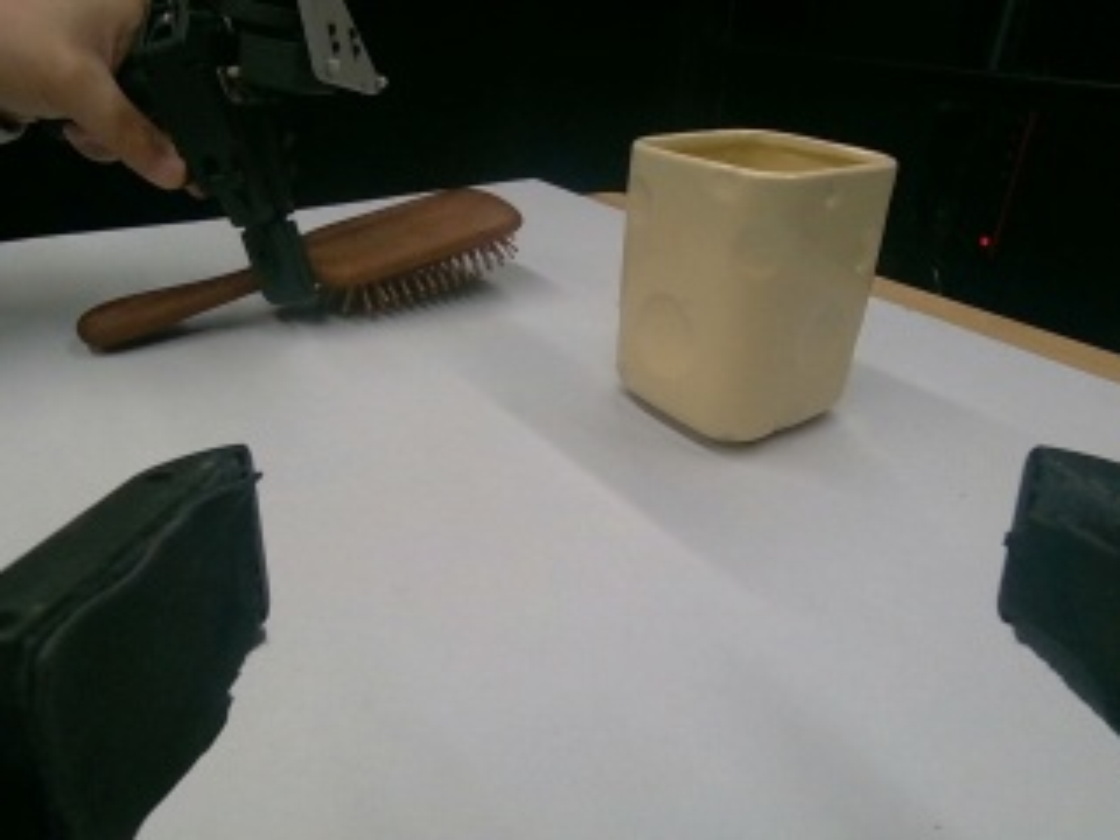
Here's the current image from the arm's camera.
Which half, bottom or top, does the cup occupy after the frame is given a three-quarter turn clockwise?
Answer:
Top
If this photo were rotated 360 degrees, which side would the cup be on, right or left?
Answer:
Right
